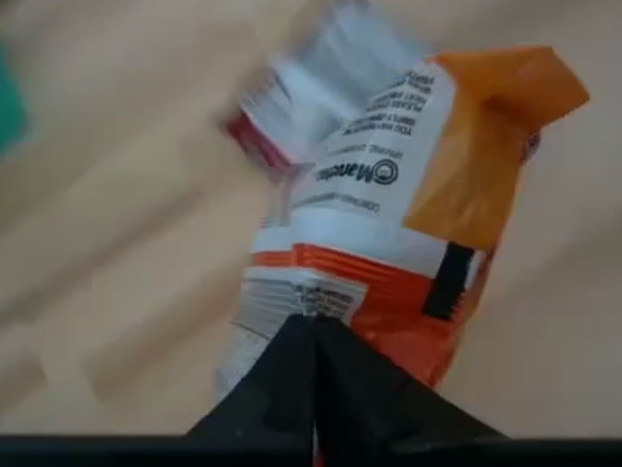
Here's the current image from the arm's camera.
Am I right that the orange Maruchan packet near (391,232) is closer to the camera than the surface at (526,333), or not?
Yep
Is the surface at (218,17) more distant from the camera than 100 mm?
Yep
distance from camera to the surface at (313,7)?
311 mm
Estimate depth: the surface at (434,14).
296 mm
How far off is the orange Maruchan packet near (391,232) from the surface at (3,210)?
324 mm
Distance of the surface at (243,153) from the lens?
304 mm
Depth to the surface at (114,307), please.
304 mm
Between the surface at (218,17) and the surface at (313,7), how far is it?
62 mm
